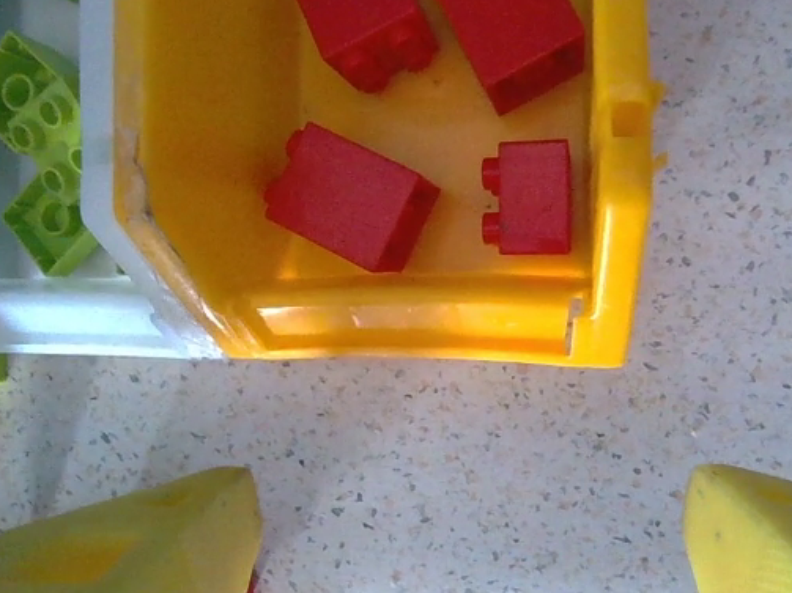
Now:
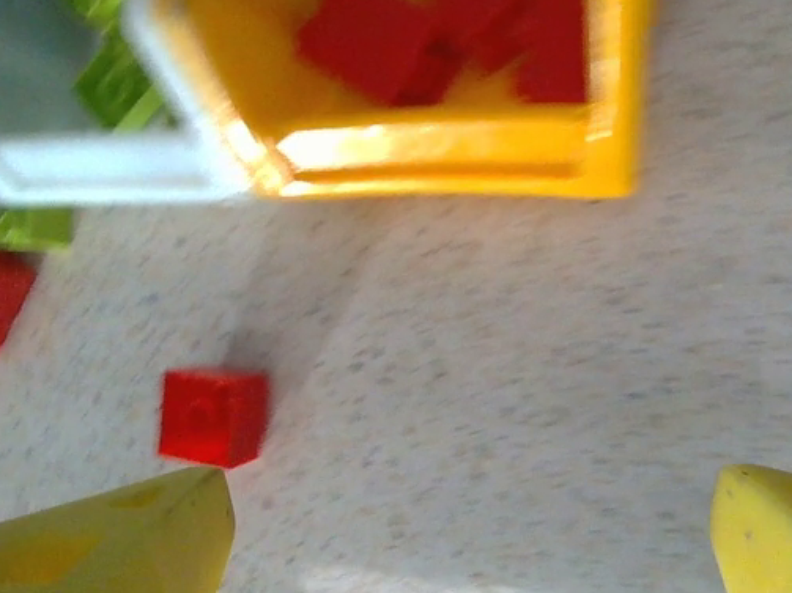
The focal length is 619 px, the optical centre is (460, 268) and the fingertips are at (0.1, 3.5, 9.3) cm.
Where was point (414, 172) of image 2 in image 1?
[400, 340]
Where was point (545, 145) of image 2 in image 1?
[535, 322]
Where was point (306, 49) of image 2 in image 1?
[271, 213]
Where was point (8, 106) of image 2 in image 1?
out of view
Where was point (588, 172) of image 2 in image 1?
[578, 346]
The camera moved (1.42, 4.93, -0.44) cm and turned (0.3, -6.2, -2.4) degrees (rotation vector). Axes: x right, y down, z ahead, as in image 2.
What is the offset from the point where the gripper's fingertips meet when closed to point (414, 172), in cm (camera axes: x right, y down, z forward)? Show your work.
In image 1: (400, 340)
Lens distortion: small
Corrected for the turn = (400, 340) rotated by (-0.3, 6.2, 2.4) degrees = (464, 342)
Disparity in y = 342 - 172 = 170 px
Pixels from centre = 342 - 268 = 74 px
Depth = (focal length * move down - pixels from centre * move ahead) / disparity = (619 * 4.93 - 74 * (-0.44)) / 170 = (3051.67 - (-32.56)) / 170 = 3084.23 / 170 = 18.1 cm
Right of the camera = (x - centre x) * depth / focal length = (414 - 460) * 18.1 / 619 = -1.3 cm
Down from the camera = (y - centre y) * depth / focal length = (172 - 268) * 18.1 / 619 = -2.8 cm
Offset = (right, down, depth) - fingertips = (-1.3, -2.8, 18.1) - (0.1, 3.5, 9.3) = (-1.4, -6.3, 8.8) cm
Between the fingers? no
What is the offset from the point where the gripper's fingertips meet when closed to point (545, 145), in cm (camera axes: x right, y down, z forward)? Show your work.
In image 1: (535, 322)
Lens distortion: small
Corrected for the turn = (535, 322) rotated by (-0.3, 6.2, 2.4) degrees = (602, 331)
Disparity in y = 331 - 145 = 186 px
Pixels from centre = 331 - 268 = 63 px
Depth = (focal length * move down - pixels from centre * move ahead) / disparity = (619 * 4.93 - 63 * (-0.44)) / 186 = (3051.67 - (-27.72)) / 186 = 3079.39 / 186 = 16.6 cm
Right of the camera = (x - centre x) * depth / focal length = (545 - 460) * 16.6 / 619 = 2.3 cm
Down from the camera = (y - centre y) * depth / focal length = (145 - 268) * 16.6 / 619 = -3.3 cm
Offset = (right, down, depth) - fingertips = (2.3, -3.3, 16.6) - (0.1, 3.5, 9.3) = (2.2, -6.8, 7.3) cm
Between the fingers? no
